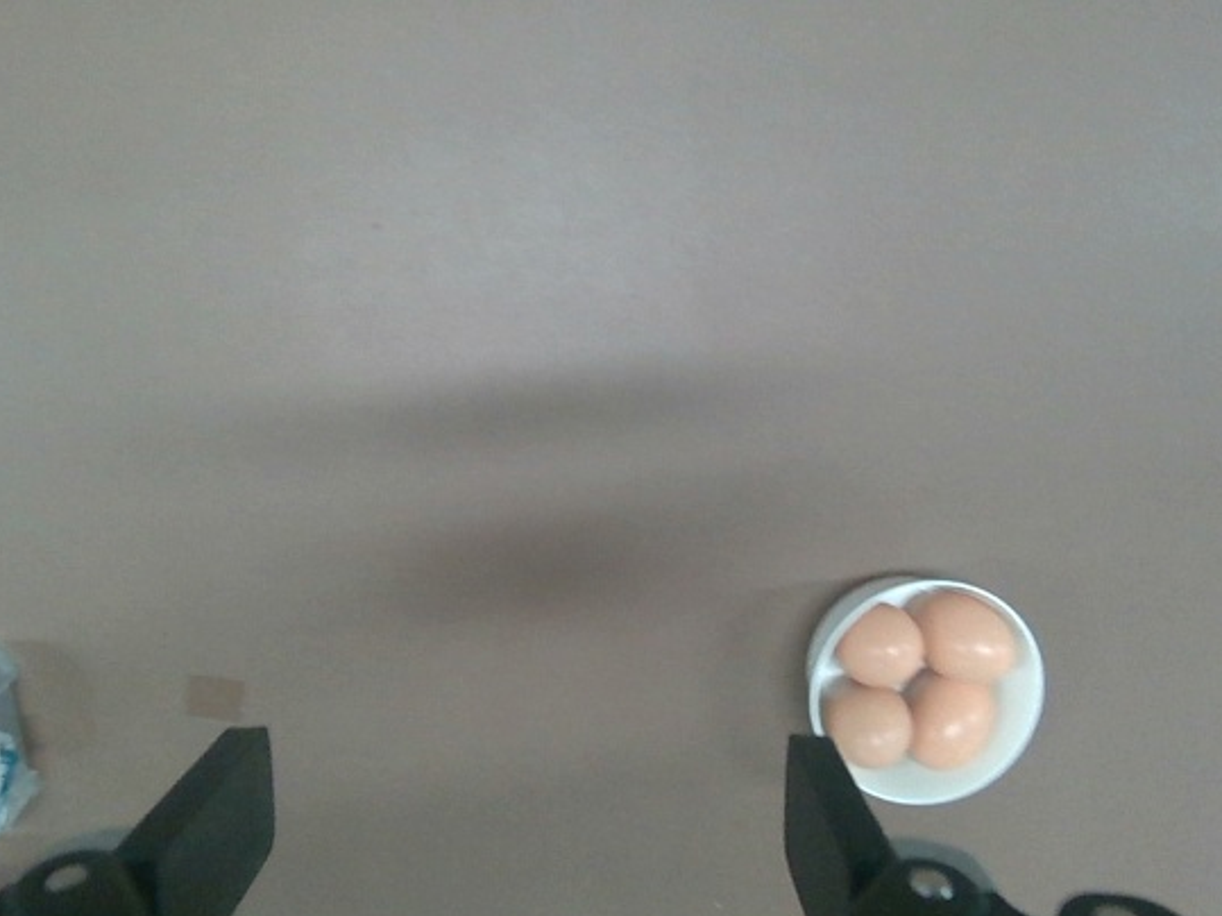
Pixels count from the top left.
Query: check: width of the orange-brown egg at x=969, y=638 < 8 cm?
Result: Yep.
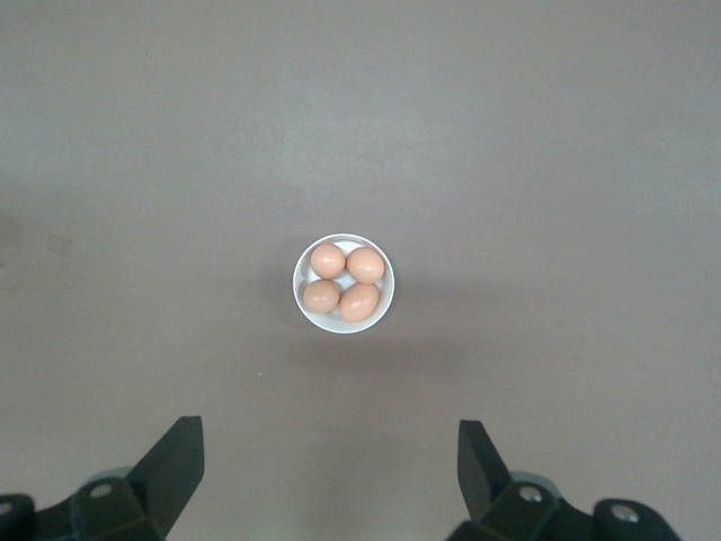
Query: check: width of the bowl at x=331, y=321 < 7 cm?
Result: Nope.
